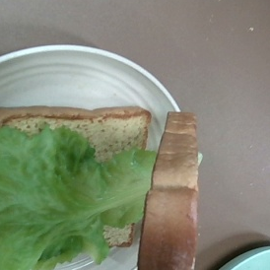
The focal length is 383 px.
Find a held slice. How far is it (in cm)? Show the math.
Pixel: (169, 201)
Opposite edges: (141, 235), (196, 241)
Size in pixels = √((196 - 141)² + (241 - 235)²) = 55 px
True size ≈ 1.9 cm
Depth = focal length · true size / size in pixels = 383 · 1.9 / 55 = 13.2 cm
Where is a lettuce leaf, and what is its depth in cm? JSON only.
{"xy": [29, 201], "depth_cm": 23.1}
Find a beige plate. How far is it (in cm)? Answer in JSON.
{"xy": [58, 64], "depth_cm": 24.4}
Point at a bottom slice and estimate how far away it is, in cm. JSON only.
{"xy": [93, 126], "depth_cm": 26.2}
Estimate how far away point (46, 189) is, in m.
0.23
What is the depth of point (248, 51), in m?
0.34
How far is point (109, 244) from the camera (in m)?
0.31
